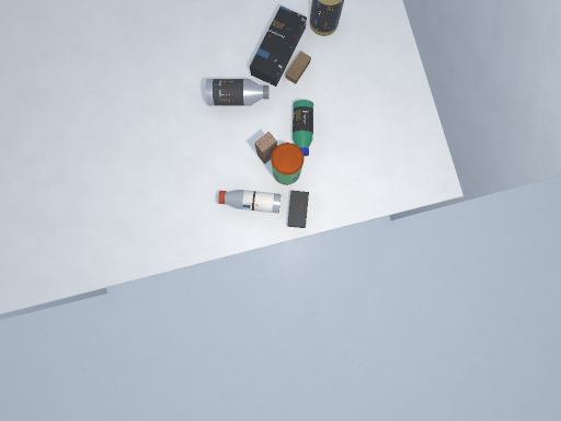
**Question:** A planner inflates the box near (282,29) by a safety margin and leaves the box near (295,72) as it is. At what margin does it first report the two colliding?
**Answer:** Around 0.010 m.

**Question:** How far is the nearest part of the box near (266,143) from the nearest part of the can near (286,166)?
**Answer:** Around 0.012 m.

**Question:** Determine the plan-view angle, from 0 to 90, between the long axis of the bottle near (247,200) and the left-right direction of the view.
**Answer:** Around 6 deg.

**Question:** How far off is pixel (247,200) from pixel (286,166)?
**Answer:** Around 0.129 m.

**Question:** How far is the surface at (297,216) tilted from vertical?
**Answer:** Around 90 deg.

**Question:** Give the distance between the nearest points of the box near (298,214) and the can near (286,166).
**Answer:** Around 0.017 m.

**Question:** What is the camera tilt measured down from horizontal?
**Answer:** Around 84 deg.

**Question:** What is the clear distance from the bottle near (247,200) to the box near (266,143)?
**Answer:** Around 0.068 m.

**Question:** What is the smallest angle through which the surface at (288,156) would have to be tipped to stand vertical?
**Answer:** Around 90 deg.

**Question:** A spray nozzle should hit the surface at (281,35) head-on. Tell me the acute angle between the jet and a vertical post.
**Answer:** Around 0 deg.

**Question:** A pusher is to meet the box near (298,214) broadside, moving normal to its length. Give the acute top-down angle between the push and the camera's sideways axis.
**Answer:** Around 5 deg.

